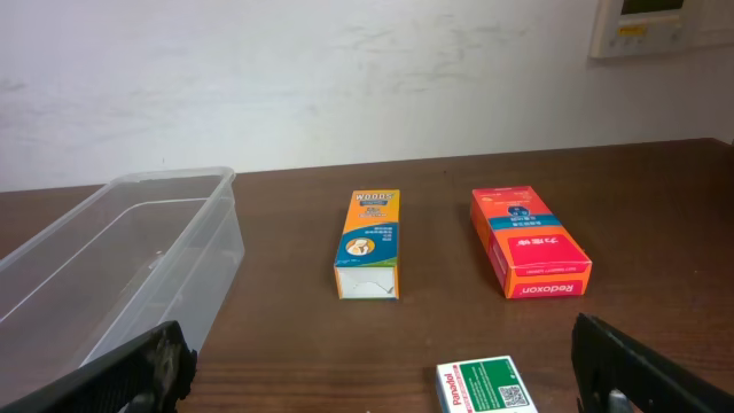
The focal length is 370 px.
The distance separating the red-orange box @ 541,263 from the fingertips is 26.5 cm.
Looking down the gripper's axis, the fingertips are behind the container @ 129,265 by 26.2 cm.
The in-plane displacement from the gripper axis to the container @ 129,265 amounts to 25.5 cm to the left and 15.3 cm down.
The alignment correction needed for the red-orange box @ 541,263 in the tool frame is 14.9 cm to the right and 10.3 cm down.
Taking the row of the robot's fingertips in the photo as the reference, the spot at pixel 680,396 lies below it.
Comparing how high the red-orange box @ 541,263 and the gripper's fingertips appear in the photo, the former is higher.
